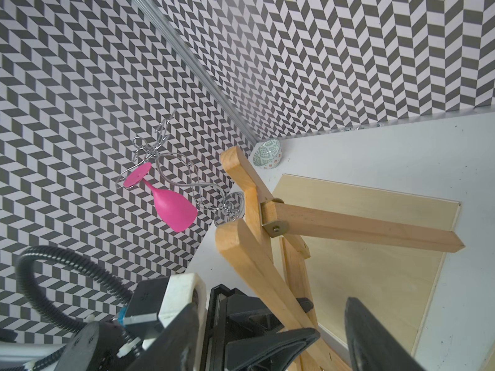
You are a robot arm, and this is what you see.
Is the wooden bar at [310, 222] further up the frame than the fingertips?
yes
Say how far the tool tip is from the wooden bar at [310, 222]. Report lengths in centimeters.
around 9 cm
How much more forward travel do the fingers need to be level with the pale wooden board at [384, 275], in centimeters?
around 21 cm
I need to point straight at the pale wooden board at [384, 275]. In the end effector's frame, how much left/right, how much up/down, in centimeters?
right by 24 cm, then down by 20 cm
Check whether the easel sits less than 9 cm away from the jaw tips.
no
